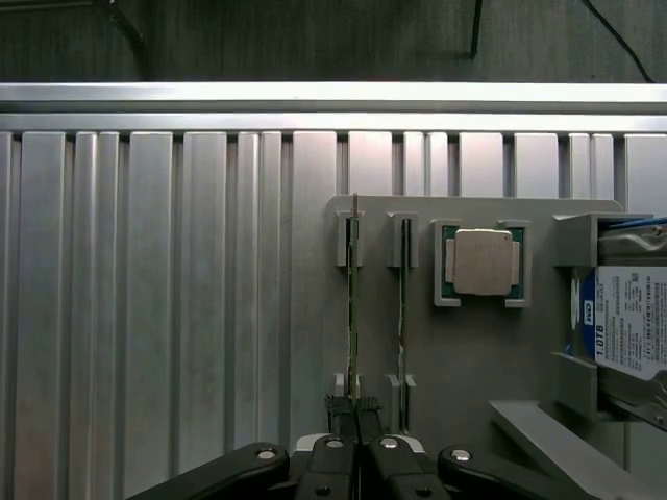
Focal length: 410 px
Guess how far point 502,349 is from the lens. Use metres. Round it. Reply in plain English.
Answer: Its depth is about 0.28 m.
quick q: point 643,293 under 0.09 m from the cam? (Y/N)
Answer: N
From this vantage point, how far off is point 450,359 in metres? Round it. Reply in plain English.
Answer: Estimated at 0.28 m.
